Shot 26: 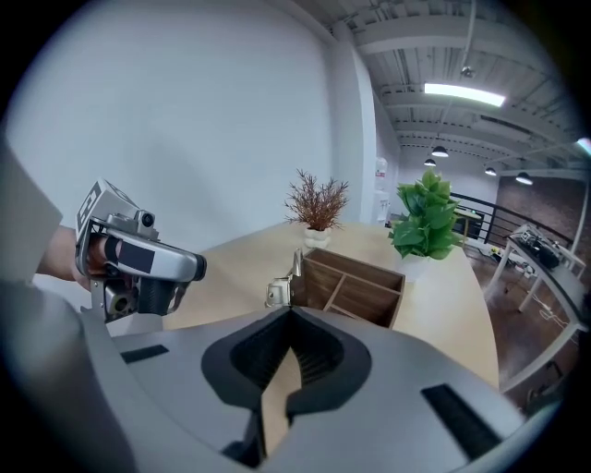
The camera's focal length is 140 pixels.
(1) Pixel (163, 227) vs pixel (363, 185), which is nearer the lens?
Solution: Comparing pixel (163, 227) and pixel (363, 185), the smaller distance from the camera belongs to pixel (163, 227).
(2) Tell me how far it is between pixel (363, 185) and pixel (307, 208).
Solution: In the real scene, pixel (363, 185) and pixel (307, 208) are separated by 100.1 cm, point to point.
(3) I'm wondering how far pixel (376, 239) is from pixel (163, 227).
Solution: Pixel (163, 227) and pixel (376, 239) are 91.2 cm apart.
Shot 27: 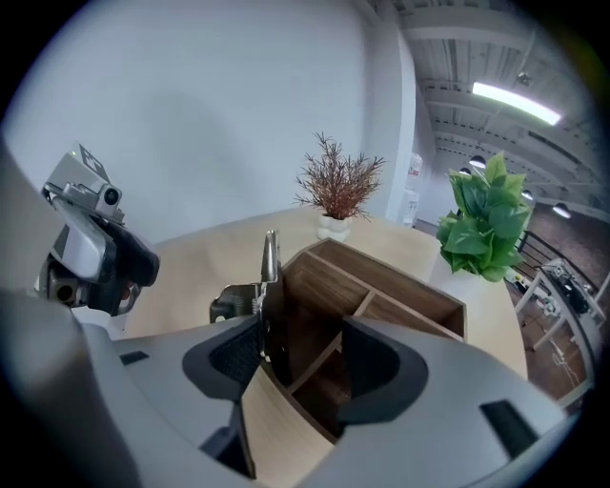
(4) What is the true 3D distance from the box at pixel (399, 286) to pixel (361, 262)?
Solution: The Euclidean distance from the box at pixel (399, 286) to pixel (361, 262) measures 5.6 cm.
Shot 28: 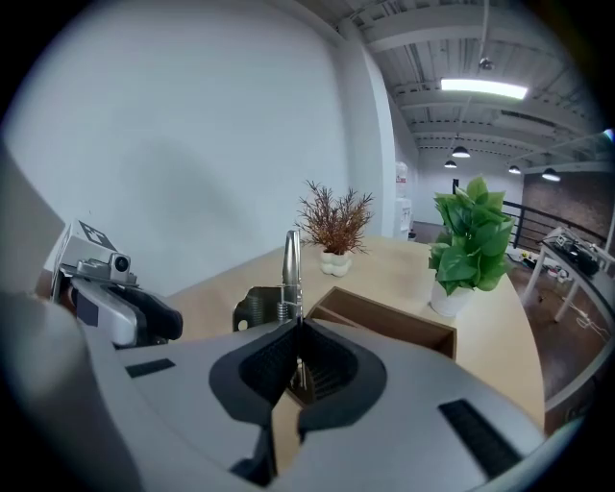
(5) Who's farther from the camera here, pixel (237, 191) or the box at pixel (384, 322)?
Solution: Of pixel (237, 191) and the box at pixel (384, 322), the more remote from the camera is pixel (237, 191).
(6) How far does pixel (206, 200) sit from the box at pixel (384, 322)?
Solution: Measured in 3D, the distance from the box at pixel (384, 322) to pixel (206, 200) is 65.2 cm.
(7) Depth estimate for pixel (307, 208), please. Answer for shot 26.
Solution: Pixel (307, 208) lies at roughly 48.9 cm from the camera.
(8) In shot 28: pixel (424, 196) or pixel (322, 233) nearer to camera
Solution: Between pixel (424, 196) and pixel (322, 233), the one more in the foreground is pixel (322, 233).
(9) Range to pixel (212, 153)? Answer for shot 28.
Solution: The z-distance from the camera to pixel (212, 153) is 45.3 cm.
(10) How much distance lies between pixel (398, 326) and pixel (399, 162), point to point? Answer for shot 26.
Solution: Going straight from pixel (398, 326) to pixel (399, 162) covers 538.7 cm.
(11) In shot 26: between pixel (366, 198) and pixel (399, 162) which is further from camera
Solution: Ranking pixel (366, 198) and pixel (399, 162) by depth, the farther comes out as pixel (399, 162).
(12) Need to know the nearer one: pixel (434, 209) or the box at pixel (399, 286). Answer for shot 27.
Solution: Looking at pixel (434, 209) and the box at pixel (399, 286), the camera sits closer to the box at pixel (399, 286).
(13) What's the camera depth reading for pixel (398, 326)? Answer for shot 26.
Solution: The distance between the lens and pixel (398, 326) is 21.7 cm.
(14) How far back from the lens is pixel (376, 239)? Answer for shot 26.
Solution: Pixel (376, 239) is at a depth of 57.6 cm.
